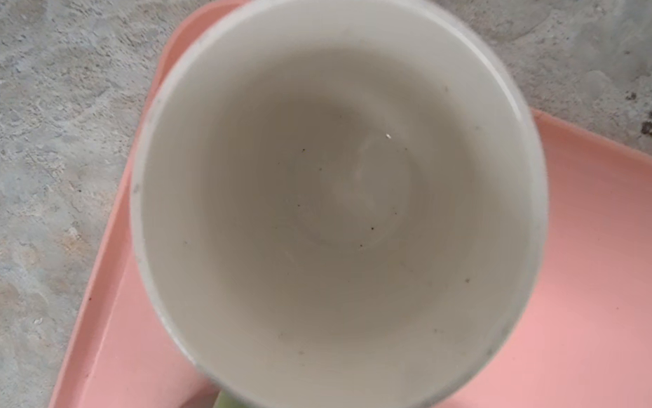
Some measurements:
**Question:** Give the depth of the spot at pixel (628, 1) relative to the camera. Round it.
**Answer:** 19cm

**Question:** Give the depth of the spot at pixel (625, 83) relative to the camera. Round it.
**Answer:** 19cm

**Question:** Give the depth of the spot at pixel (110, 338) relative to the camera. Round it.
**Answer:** 21cm

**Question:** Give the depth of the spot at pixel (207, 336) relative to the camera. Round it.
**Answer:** 11cm

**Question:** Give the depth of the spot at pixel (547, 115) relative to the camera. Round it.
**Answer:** 19cm

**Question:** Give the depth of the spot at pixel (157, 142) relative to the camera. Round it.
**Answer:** 10cm

